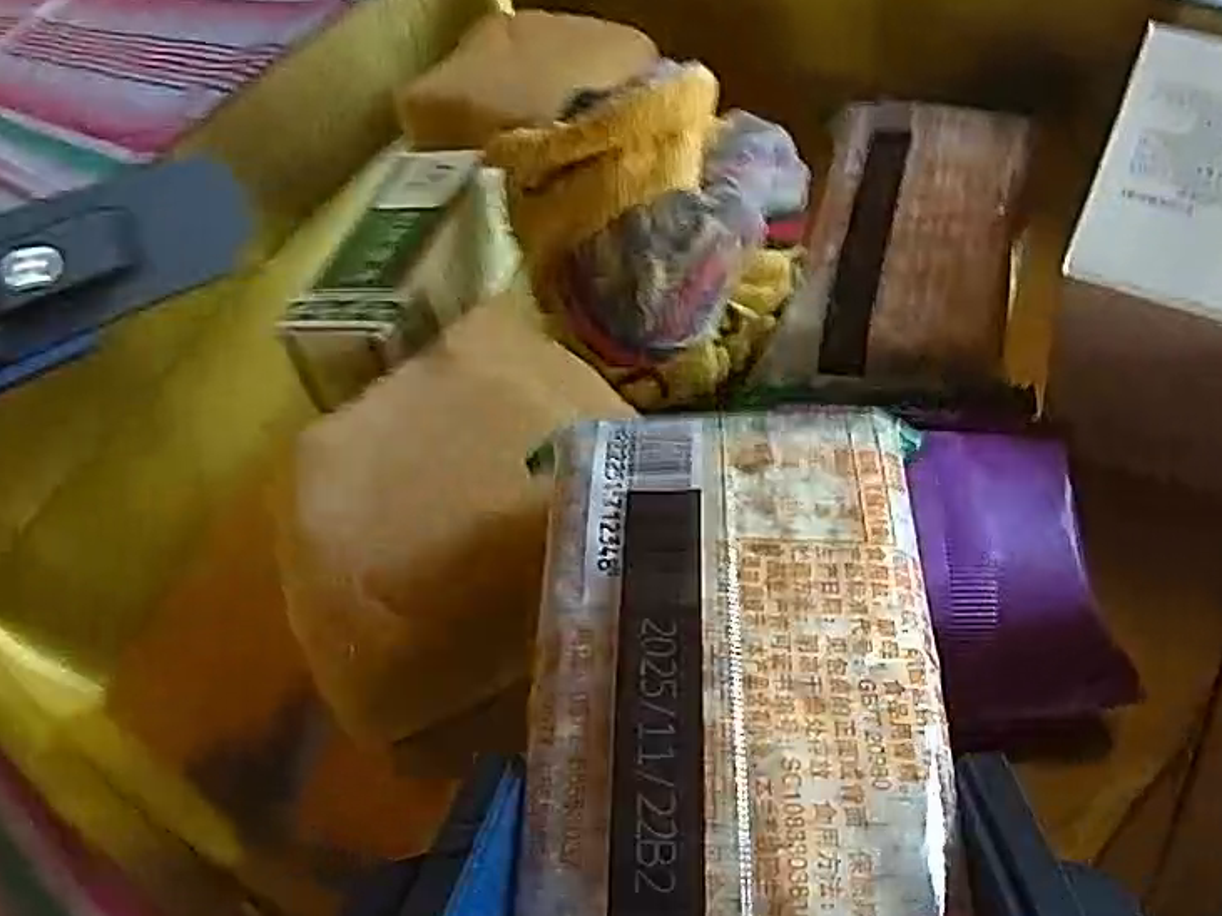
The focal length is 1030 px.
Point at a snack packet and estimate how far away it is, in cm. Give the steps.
Location: (759, 758)
Edges: (527, 779), (950, 748)
Apparent size = √((950 - 527)² + (779 - 748)²) = 424 px
Physical size ≈ 4.7 cm
Distance from the camera = focal length × physical size / apparent size = 1030 × 4.7 / 424 = 11.4 cm
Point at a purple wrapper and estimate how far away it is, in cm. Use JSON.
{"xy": [1018, 590], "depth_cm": 15.6}
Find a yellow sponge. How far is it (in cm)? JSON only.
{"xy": [425, 540], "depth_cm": 16.7}
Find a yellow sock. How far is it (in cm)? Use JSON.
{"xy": [617, 173], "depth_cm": 19.0}
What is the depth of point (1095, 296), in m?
0.171
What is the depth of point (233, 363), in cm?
25.8
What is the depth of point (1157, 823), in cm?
16.4
